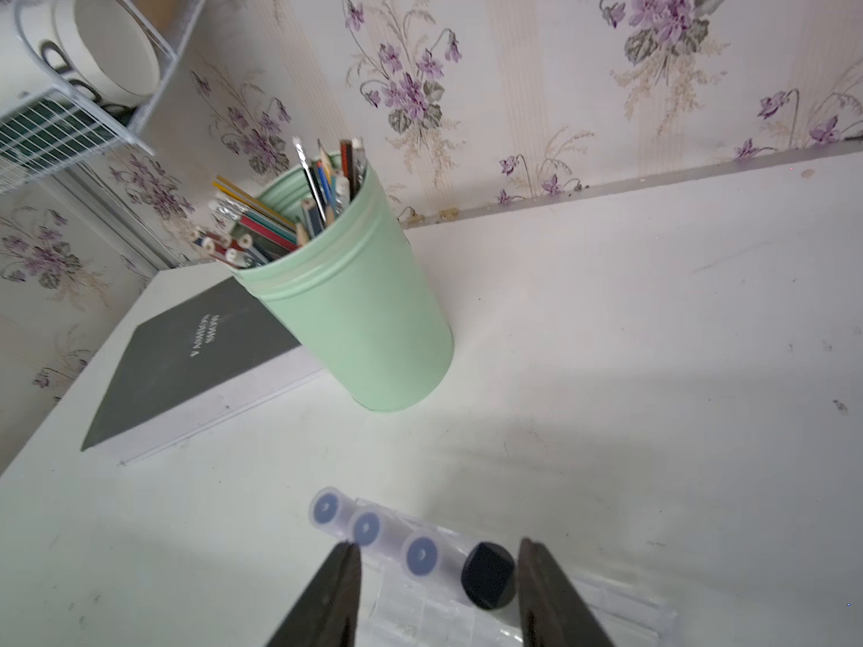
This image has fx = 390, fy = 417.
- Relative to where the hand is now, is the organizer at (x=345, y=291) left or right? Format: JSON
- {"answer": "left"}
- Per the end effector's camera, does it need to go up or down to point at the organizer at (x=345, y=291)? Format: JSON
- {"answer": "up"}
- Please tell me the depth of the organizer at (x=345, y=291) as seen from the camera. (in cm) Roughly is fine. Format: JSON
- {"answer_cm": 23}
